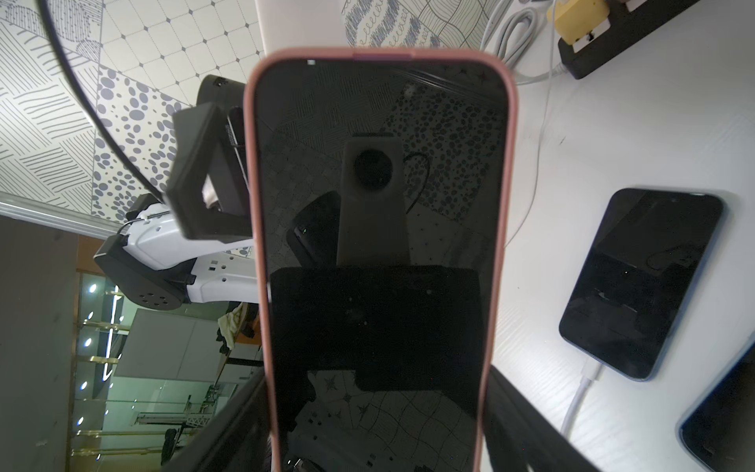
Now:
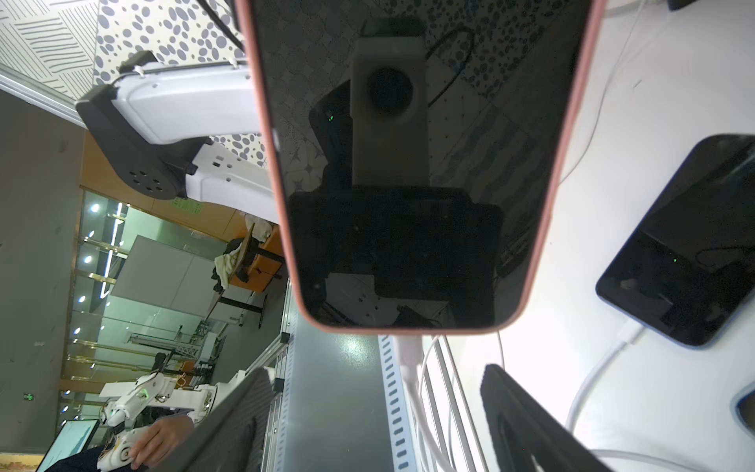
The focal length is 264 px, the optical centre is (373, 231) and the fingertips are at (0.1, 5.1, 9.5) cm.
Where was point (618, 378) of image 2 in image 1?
[589, 416]
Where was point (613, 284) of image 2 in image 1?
[574, 319]
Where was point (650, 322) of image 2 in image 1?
[605, 358]
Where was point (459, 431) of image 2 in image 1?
out of view
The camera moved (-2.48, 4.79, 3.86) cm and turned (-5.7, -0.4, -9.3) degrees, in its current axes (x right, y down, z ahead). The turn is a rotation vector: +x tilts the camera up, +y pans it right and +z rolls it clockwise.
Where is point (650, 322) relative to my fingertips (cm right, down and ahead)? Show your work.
In image 1: (605, 358)
Lens distortion: small
Without the rotation = (605, 358) rotated by (5.7, 0.4, 9.3) degrees = (577, 362)
Disparity in x = 577 - 650 = -73 px
Pixels from centre = 577 - 373 = 204 px
Depth = (focal length · move right - pixels from centre · move ahead) / disparity = (264 · (-2.48) - 204 · 3.86) / (-73) = (-654.72 - 787.44) / (-73) = -1442.16 / (-73) = 19.8 cm
Right of the camera ≈ 20.8 cm
Down from the camera ≈ 6.4 cm
Offset = (right, down, depth) - fingertips = (20.8, 6.4, 19.8) - (0.1, 5.1, 9.5) = (20.7, 1.3, 10.3) cm
Would closing now pinch that exact spot? no
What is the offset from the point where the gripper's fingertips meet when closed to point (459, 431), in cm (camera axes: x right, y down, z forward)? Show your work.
In image 1: out of view, so can't triangulate
Depth ≈ 28.7 cm
Right of the camera ≈ 9.4 cm
Down from the camera ≈ 20.3 cm
Offset = (right, down, depth) - fingertips = (9.4, 20.3, 28.7) - (0.1, 5.1, 9.5) = (9.3, 15.2, 19.2) cm
Would closing now pinch that exact spot? no
